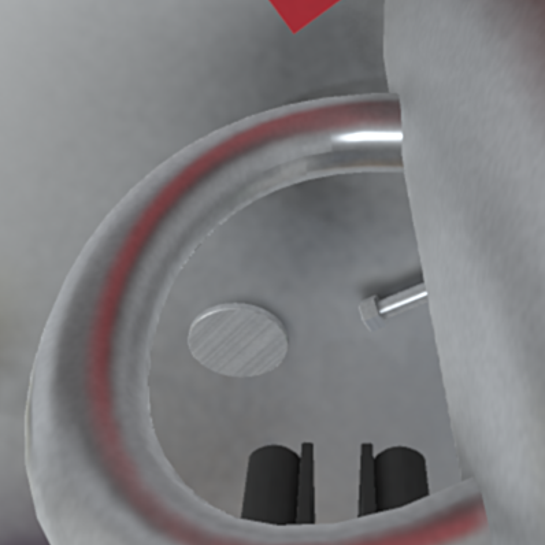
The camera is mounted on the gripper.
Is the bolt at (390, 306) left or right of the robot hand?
Should be right.

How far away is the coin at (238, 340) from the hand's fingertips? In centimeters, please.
My estimate: 4.2 centimeters.

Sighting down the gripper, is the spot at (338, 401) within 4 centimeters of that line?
Yes.

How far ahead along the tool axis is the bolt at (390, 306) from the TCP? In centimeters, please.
Still 3.4 centimeters.

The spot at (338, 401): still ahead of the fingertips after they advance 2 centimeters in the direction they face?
Yes.

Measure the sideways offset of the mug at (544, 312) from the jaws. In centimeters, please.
Roughly 1.1 centimeters right.

